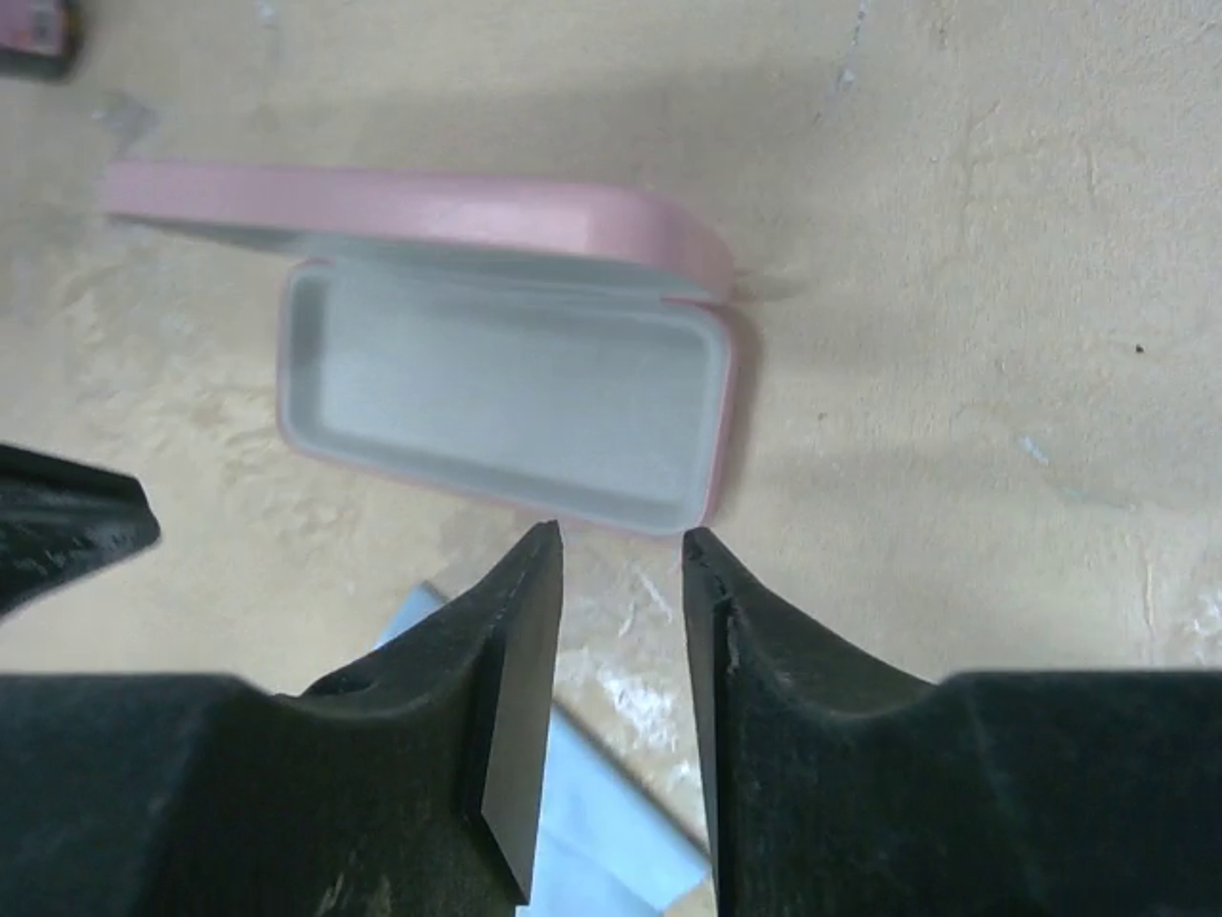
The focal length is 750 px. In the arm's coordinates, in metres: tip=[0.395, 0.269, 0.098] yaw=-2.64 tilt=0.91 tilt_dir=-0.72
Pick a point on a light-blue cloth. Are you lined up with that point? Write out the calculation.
Light-blue cloth: pixel (613, 858)
Going straight down, the gripper lands at: (732, 506)
Gap right in the image: about -0.041 m
Gap up in the image: about -0.121 m
Image right, in the arm's axes = (cos(yaw), sin(yaw)) = (cos(-2.64), sin(-2.64)) = (-0.877, -0.481)
Image up, in the arm's axes = (-sin(yaw), cos(yaw)) = (0.481, -0.877)
Move = gap right * image right + gap up * image up = -0.041 * (-0.877, -0.481) + (-0.121) * (0.481, -0.877) = (-0.022, 0.126) m
New position = tip + move = (0.395, 0.269) + (-0.022, 0.126) = (0.373, 0.395) m
Length of the move = sqrt((-0.022)^2 + 0.126^2) = 0.128 m
Lined up (within 0.02 m)? 0.128 >= 0.02, so no
